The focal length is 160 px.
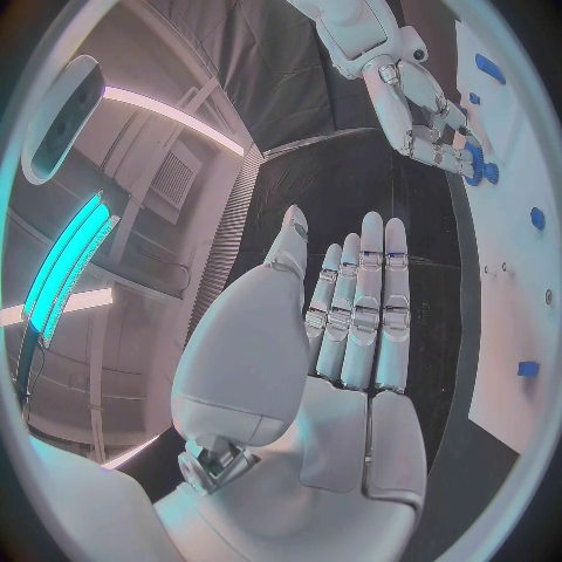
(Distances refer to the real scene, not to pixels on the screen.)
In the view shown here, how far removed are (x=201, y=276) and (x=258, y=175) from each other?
92.4cm

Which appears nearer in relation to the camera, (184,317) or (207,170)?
(184,317)

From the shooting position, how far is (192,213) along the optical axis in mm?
1764

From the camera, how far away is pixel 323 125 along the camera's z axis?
0.965 meters

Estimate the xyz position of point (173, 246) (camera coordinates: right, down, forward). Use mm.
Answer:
(-1313, -367, 1620)

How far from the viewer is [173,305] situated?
144.9cm

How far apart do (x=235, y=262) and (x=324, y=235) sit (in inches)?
26.66

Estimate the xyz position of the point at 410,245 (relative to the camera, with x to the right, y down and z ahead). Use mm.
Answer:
(570, -142, 571)

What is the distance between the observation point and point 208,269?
1.346 metres

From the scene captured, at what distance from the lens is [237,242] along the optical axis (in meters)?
1.220

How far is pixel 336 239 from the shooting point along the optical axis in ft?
2.561

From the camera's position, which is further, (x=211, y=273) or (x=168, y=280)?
(x=168, y=280)

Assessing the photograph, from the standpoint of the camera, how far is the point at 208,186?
1.827 meters

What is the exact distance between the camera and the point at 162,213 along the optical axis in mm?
1472

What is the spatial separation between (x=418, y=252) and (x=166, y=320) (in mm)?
2081

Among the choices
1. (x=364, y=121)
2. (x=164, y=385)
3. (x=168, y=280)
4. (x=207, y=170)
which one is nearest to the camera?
(x=364, y=121)

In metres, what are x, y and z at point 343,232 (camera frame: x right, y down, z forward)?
(0.312, -0.217, 0.772)

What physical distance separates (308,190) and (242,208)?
620 mm

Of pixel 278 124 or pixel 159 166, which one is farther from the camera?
pixel 159 166

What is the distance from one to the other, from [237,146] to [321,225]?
144.5 centimetres

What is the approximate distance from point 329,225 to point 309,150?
622mm

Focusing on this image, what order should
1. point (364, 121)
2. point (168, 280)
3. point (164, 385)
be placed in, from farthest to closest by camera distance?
point (168, 280)
point (164, 385)
point (364, 121)

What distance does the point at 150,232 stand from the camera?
1373 mm
